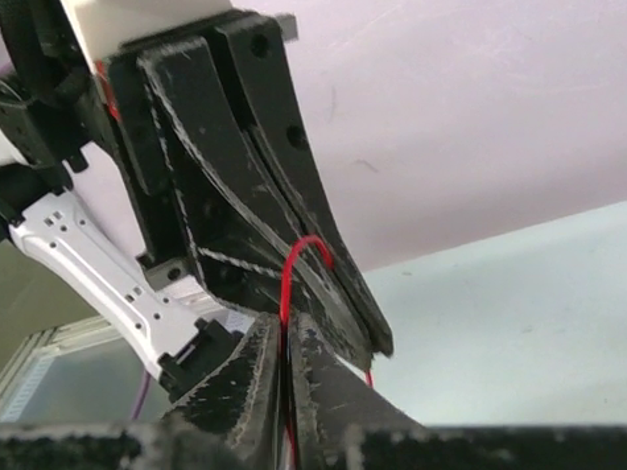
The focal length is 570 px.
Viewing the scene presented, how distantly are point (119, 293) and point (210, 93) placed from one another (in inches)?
14.12

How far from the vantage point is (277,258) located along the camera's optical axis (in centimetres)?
20.3

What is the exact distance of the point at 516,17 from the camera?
634 mm

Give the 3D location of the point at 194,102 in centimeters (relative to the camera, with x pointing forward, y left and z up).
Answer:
(19.0, 4.0, 4.4)

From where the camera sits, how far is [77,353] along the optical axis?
0.90 meters

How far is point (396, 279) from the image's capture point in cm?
72.4

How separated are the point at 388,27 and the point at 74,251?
41.7cm

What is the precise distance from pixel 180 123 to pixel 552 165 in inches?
25.15

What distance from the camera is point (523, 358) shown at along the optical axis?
1.793ft

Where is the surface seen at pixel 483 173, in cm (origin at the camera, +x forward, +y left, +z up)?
(73.9, -21.6, 7.8)

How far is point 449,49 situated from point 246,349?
61.7 cm

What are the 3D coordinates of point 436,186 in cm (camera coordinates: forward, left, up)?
(75.4, -15.9, 6.2)

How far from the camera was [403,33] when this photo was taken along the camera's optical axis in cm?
65.4

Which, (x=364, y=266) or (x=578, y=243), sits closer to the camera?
(x=578, y=243)

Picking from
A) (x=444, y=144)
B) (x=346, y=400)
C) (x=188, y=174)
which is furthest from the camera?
(x=444, y=144)

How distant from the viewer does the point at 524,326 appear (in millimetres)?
579

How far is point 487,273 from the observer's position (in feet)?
2.19

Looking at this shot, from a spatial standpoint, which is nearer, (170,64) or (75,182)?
(170,64)

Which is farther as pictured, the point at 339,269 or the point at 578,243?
the point at 578,243

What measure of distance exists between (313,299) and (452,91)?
55.2 centimetres

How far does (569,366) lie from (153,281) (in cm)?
42.5

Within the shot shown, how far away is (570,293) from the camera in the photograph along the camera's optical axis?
59.1cm

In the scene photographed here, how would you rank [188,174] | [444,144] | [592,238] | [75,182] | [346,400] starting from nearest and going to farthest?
[346,400] → [188,174] → [592,238] → [444,144] → [75,182]
